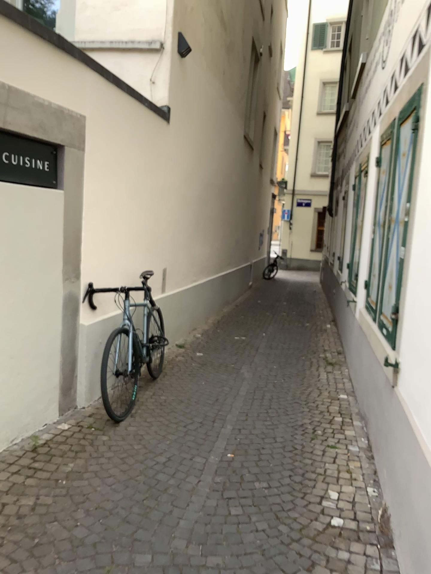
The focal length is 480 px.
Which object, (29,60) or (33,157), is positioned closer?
(29,60)

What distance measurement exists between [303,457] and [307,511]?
0.62 meters

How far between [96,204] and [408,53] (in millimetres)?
2350

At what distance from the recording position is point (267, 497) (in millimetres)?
2666

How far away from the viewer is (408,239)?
2.55 meters

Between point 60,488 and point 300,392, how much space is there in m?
2.47

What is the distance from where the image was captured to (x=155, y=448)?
3158 millimetres

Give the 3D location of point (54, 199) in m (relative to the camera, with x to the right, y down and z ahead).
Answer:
(-1.05, -0.56, 3.13)

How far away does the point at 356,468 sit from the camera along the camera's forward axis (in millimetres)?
2969

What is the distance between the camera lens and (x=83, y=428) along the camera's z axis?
3285 mm

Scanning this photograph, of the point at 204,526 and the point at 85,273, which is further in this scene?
the point at 85,273

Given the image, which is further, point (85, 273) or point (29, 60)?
point (85, 273)

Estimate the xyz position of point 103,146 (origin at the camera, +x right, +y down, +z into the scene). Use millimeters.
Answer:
(-872, -1077, 3725)

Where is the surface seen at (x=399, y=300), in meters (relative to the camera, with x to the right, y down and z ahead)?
(1.04, 0.09, 2.74)

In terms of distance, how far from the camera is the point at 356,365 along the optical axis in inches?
172

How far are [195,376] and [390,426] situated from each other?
2.52 m

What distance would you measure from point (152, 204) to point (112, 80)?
4.21 ft

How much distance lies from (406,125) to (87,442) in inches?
109

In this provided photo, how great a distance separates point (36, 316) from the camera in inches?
120

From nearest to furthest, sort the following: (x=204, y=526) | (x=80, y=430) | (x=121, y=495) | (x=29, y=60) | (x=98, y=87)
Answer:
1. (x=204, y=526)
2. (x=121, y=495)
3. (x=29, y=60)
4. (x=80, y=430)
5. (x=98, y=87)

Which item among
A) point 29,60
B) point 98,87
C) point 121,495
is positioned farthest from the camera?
point 98,87

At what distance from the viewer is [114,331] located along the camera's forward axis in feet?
12.9

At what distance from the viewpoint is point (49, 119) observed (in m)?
3.03
